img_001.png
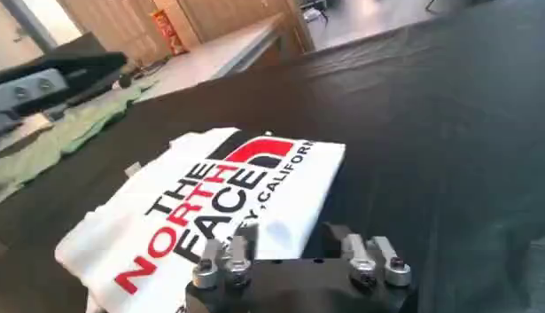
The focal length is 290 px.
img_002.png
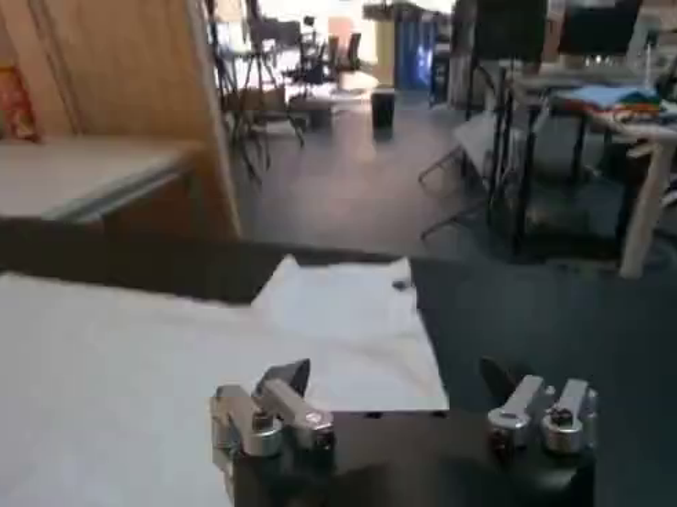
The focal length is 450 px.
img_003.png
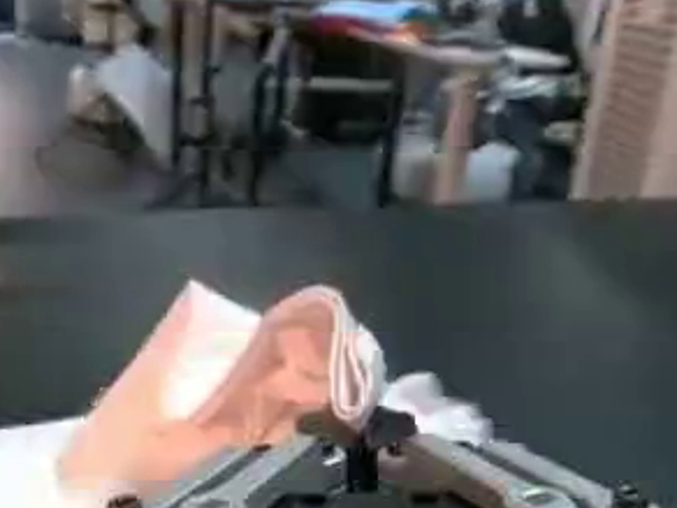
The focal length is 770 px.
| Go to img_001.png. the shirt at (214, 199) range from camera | 271 mm. |
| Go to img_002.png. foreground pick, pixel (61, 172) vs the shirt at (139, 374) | The shirt at (139, 374). |
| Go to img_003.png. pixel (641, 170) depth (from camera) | 1575 mm. |
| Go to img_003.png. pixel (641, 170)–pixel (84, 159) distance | 2687 mm. |
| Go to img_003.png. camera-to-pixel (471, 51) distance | 1840 mm. |
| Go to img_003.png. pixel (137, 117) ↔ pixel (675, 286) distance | 3065 mm. |
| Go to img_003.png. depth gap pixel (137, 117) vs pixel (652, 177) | 1833 mm. |
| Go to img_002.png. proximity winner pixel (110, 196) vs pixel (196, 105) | Pixel (110, 196). |
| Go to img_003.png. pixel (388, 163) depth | 2836 mm. |
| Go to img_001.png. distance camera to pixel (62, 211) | 501 mm. |
